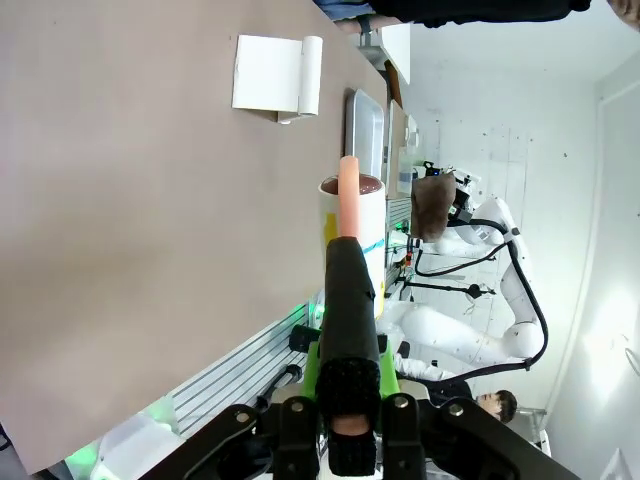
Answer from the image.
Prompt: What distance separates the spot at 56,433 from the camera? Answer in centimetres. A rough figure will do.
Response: 23 cm

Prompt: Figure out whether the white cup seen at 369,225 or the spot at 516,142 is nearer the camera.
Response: the white cup seen at 369,225

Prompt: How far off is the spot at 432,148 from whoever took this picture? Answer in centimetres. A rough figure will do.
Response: 368 cm

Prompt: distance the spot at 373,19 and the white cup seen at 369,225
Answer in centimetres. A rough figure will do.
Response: 82 cm

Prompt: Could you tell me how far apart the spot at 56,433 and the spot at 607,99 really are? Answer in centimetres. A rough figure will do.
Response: 426 cm

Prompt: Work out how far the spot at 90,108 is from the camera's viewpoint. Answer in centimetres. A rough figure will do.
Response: 25 cm

